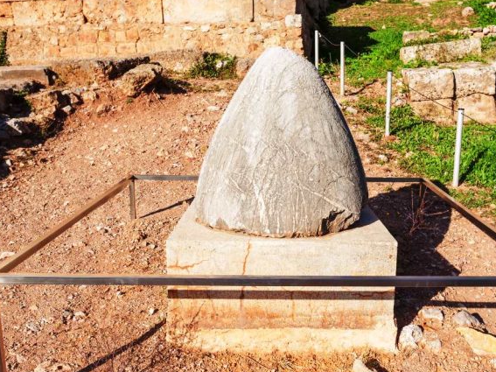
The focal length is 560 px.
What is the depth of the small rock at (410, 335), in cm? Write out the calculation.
Edges: (410, 324), (410, 349)
Real size ≈ 16.0 cm
Size in the image = 349 − 324 = 25 px
Distance = focal length × real size ÷ size in the image = 560 × 16.0 ÷ 25 = 358.4 cm
